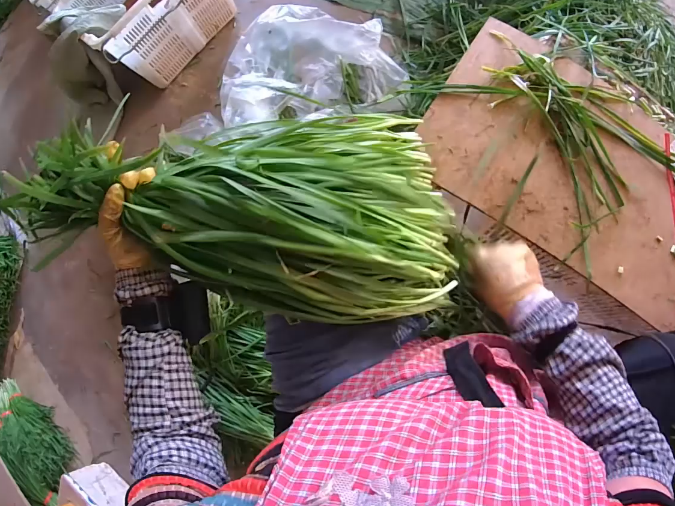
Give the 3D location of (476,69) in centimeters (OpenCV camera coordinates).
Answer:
(21.7, -29.6, 50.8)

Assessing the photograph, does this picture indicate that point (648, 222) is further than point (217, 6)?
No

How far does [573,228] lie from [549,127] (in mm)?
158

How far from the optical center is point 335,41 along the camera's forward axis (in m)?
0.91

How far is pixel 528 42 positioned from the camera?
494mm

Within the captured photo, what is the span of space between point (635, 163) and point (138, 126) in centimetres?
139.3

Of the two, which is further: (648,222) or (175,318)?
(648,222)

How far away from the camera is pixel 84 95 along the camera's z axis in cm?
105.6

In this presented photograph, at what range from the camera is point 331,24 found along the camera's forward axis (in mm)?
874

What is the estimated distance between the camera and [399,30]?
3.183 ft

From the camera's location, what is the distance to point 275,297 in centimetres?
36.9

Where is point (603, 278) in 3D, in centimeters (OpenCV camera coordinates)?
(39.0, 3.9, 44.0)

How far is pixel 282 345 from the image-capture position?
452 mm

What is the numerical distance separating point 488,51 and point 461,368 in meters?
0.50

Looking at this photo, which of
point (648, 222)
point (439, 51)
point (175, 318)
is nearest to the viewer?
point (175, 318)

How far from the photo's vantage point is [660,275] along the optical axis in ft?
1.38

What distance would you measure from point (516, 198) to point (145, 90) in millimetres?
1250

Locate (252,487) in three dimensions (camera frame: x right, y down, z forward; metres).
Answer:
(-0.062, 0.159, 0.210)

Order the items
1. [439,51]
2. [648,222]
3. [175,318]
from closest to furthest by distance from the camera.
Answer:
1. [175,318]
2. [648,222]
3. [439,51]

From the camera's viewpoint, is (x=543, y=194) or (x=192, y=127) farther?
(x=192, y=127)

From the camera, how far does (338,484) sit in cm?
19.5

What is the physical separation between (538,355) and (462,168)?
27.6 centimetres

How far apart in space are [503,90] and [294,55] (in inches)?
29.88
